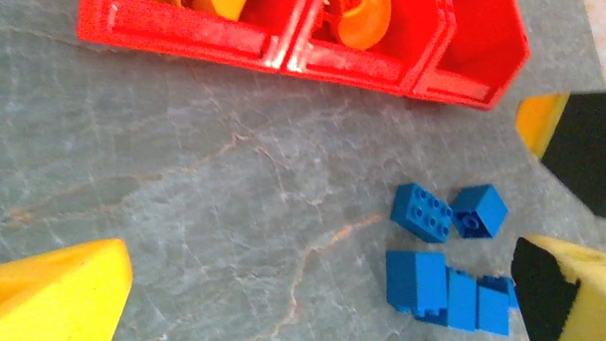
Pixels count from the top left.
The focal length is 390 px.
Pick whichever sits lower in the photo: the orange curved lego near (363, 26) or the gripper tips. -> In the photo, the gripper tips appear lower than the orange curved lego near (363, 26).
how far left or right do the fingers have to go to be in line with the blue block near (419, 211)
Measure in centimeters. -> Should be 8.1 cm right.
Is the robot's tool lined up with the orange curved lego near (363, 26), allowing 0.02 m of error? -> No
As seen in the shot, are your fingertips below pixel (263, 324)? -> No.
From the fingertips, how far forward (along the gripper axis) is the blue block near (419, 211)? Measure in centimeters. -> 17.9 cm ahead.
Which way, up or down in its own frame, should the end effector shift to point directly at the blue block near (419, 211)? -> Move the gripper down.
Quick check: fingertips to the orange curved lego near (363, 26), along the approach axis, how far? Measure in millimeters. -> I'd say 244 mm.
